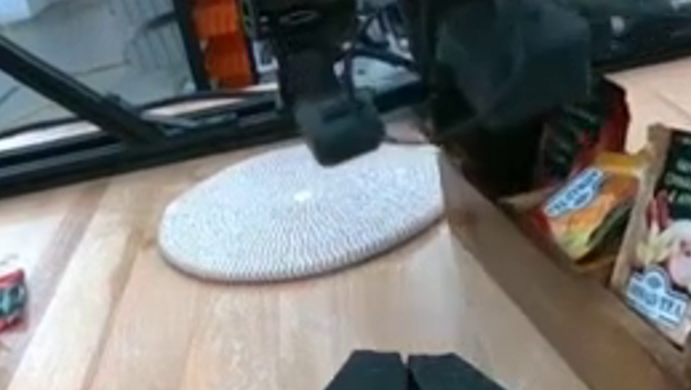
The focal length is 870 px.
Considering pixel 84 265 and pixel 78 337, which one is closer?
pixel 78 337

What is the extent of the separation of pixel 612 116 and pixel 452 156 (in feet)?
0.273

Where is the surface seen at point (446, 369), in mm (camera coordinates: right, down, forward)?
(11, 19, 96)

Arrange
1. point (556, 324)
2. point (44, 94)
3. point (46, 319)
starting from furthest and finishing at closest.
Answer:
point (44, 94) > point (46, 319) > point (556, 324)

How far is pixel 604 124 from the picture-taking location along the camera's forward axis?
1.391ft

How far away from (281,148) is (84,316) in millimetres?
241

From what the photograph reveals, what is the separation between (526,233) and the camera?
0.391 metres

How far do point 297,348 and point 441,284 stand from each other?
0.086 metres

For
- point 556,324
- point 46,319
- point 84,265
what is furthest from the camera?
point 84,265

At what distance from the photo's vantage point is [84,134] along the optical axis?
729 millimetres

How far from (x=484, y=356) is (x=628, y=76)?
396mm

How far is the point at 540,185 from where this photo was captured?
43.0 centimetres

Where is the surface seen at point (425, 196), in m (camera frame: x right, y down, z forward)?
(0.050, 0.001, 0.545)

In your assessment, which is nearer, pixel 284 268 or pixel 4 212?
pixel 284 268

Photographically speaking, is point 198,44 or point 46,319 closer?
point 46,319

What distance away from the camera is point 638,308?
32.1 centimetres

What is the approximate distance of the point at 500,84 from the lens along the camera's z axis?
36.9 cm

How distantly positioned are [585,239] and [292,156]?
33.0 cm

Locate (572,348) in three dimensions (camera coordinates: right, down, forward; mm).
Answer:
(94, 64, 363)

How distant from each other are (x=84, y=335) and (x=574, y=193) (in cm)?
26.7

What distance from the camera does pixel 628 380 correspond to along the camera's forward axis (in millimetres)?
321

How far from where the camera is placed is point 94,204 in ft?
2.118

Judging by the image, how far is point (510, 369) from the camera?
1.229 feet
